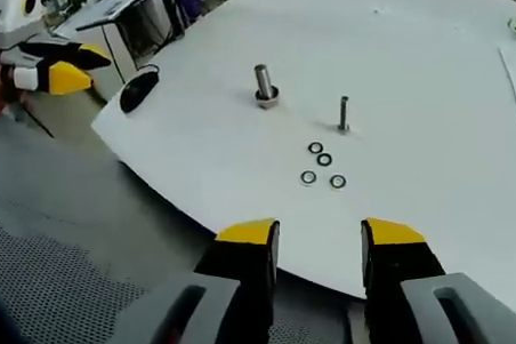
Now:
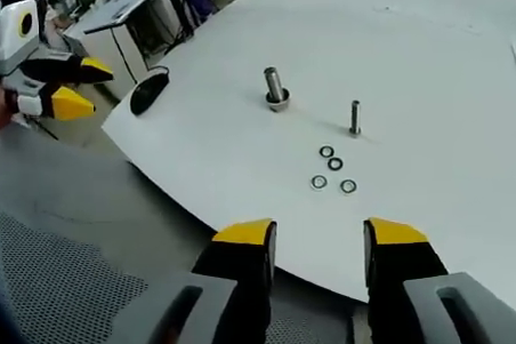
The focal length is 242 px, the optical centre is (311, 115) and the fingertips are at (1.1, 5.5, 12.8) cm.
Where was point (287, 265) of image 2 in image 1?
[284, 264]
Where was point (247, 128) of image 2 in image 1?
[235, 126]
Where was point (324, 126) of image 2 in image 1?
[313, 123]
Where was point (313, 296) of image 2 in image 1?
[309, 295]
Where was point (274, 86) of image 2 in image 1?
[264, 83]
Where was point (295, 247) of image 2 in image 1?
[294, 245]
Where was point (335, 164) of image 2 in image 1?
[324, 160]
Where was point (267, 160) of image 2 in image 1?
[257, 157]
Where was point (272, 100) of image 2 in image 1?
[261, 97]
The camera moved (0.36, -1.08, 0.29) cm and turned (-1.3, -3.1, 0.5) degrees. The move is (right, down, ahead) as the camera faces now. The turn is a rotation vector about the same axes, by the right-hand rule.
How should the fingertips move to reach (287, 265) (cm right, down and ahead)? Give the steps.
Match in image 1: (284, 264)
Lens distortion: too large to triangulate
Depth ≈ 22.0 cm
Right of the camera ≈ -2.6 cm
Down from the camera ≈ 15.9 cm
From the fingertips = (right, down, depth) − fingertips = (-2.6, 15.9, 22.0) − (1.1, 5.5, 12.8) = (-3.7, 10.4, 9.2) cm
Is that point where the fingertips would close? no
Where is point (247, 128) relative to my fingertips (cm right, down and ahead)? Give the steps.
Match in image 1: (235, 126)
Lens distortion: small
With the camera's turn undone = (235, 126) rotated by (1.3, 3.1, -0.5) degrees = (249, 121)
Parallax in y = 121 − 128 = -7 px, too small to triangulate
Depth ≈ 34.9 cm
Right of the camera ≈ -9.5 cm
Down from the camera ≈ 1.9 cm
From the fingertips = (right, down, depth) − fingertips = (-9.5, 1.9, 34.9) − (1.1, 5.5, 12.8) = (-10.6, -3.6, 22.1) cm
Is that point where the fingertips would close? no
